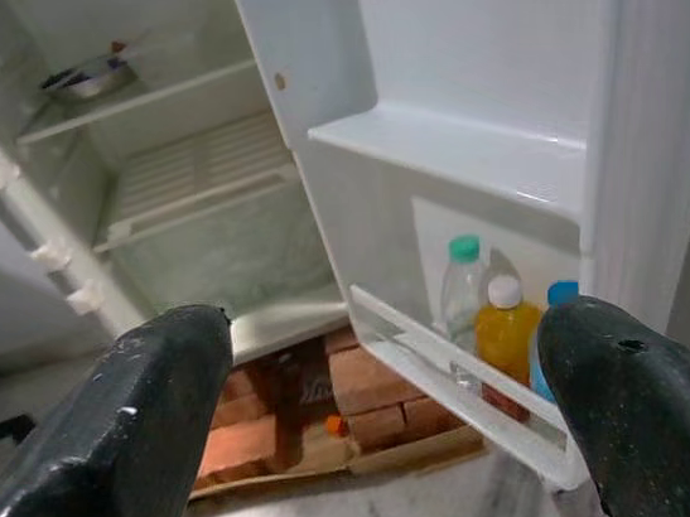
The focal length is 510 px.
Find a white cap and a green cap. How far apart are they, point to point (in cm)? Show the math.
White cap: at (502, 289), depth: about 47.2 cm
Green cap: at (463, 249), depth: about 48.9 cm
Offset in the image plane: about 5.1 cm
Depth offset = 48.9 - 47.2 = 1.7 cm
Distance = sqrt(offset in the image plane^2 + depth offset^2) = sqrt(5.1^2 + 1.7^2) = 5.4 cm
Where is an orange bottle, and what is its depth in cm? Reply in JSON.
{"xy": [505, 324], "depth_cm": 47.9}
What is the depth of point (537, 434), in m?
0.512
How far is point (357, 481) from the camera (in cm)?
90.1
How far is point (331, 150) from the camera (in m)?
0.533
